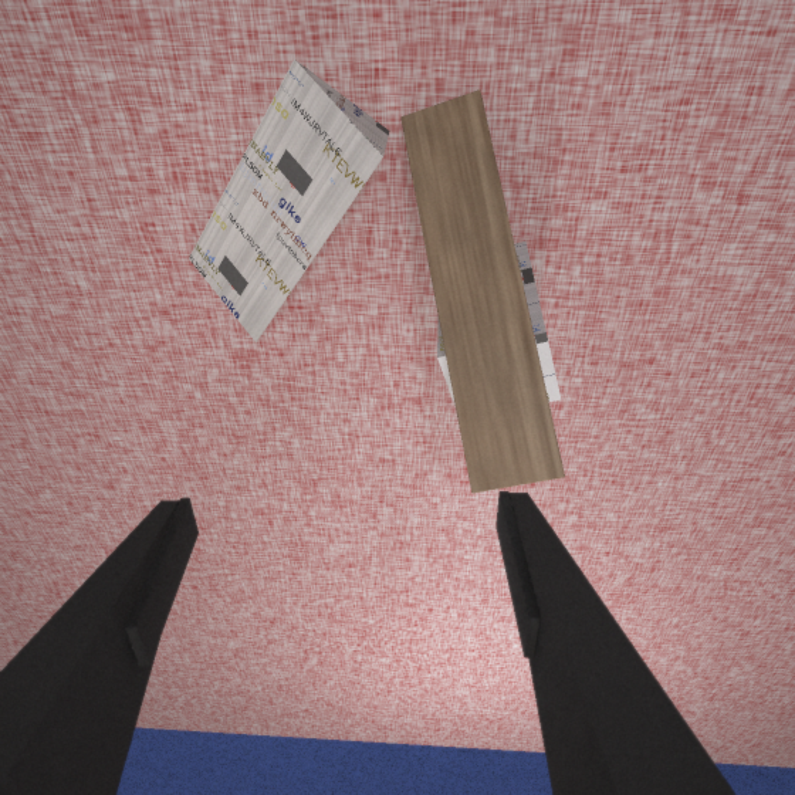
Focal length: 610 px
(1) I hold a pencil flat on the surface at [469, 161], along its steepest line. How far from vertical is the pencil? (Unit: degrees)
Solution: Approx. 41 degrees
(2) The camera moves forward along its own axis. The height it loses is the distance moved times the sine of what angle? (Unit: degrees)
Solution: Approx. 50 degrees
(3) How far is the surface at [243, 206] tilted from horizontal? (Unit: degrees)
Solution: Approx. 35 degrees
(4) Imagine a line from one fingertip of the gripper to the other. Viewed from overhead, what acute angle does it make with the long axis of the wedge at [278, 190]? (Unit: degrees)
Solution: Approx. 54 degrees
